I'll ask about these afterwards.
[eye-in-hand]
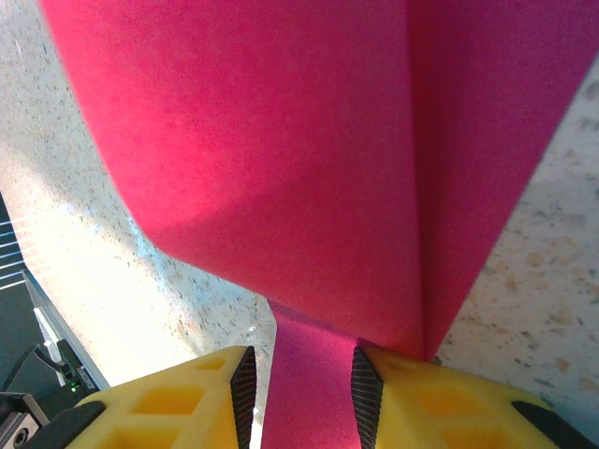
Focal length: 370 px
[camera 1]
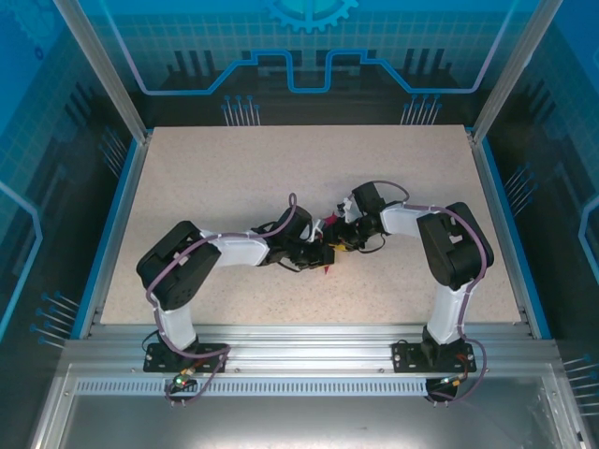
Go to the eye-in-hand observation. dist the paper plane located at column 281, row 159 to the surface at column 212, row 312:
0.086 m.
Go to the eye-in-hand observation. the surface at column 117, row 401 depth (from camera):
0.063 m.
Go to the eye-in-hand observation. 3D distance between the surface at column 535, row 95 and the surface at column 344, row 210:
0.039 m.
